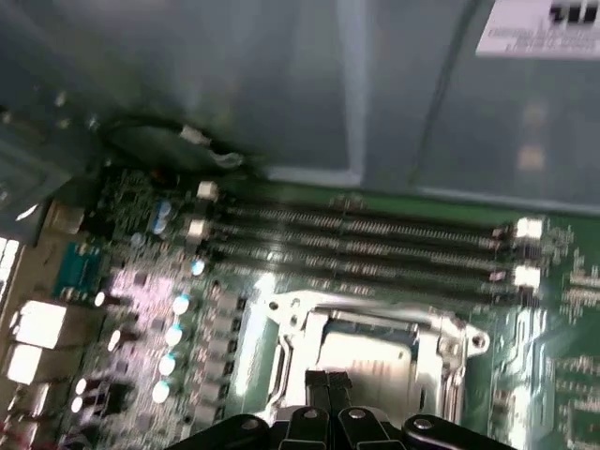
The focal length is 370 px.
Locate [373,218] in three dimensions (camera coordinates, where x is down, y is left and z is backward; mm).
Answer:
(-6, -37, -183)

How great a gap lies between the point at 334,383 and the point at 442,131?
10.1 centimetres

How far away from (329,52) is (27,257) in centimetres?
16.7

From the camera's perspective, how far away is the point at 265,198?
0.641ft

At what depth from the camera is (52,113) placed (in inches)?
5.72

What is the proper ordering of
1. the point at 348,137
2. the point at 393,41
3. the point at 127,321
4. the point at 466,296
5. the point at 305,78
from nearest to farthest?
the point at 393,41, the point at 305,78, the point at 348,137, the point at 466,296, the point at 127,321

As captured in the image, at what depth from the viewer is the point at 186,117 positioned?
15.3 centimetres

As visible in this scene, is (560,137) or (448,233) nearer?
(560,137)

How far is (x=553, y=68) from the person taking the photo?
0.087m

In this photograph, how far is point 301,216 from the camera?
19.0 centimetres

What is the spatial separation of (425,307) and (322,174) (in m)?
0.080

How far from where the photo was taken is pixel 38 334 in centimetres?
16.8

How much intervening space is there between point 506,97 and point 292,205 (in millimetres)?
112

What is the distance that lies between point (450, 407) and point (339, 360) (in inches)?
1.94

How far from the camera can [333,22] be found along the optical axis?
3.50 inches

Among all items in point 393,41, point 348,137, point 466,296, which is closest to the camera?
point 393,41

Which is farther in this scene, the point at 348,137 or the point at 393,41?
the point at 348,137

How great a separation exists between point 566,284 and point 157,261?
0.198 metres

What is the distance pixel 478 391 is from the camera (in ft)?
0.522

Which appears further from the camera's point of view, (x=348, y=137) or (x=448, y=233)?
(x=448, y=233)

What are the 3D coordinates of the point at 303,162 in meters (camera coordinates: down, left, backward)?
(-0.033, -0.002, -0.179)

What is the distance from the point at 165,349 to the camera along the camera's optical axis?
18.6 cm

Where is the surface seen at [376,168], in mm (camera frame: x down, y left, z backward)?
(-27, -34, -161)
